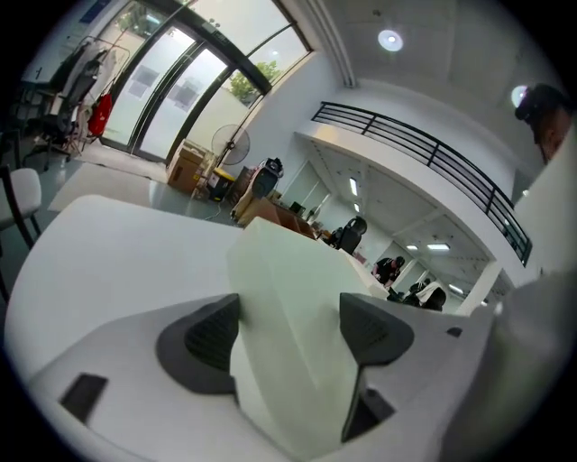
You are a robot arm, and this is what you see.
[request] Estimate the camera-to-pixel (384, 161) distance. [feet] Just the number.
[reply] 6.6
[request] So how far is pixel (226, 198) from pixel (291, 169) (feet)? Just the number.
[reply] 7.3
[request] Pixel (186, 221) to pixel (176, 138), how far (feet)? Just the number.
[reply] 9.8
